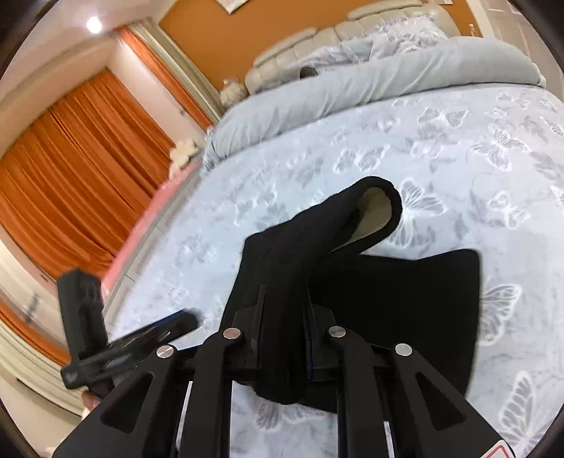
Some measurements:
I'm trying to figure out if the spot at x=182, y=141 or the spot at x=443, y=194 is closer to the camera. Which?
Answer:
Closer: the spot at x=443, y=194
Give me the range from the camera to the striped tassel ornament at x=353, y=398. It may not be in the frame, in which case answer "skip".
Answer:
skip
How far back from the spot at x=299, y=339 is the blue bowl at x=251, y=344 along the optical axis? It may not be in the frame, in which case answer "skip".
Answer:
skip
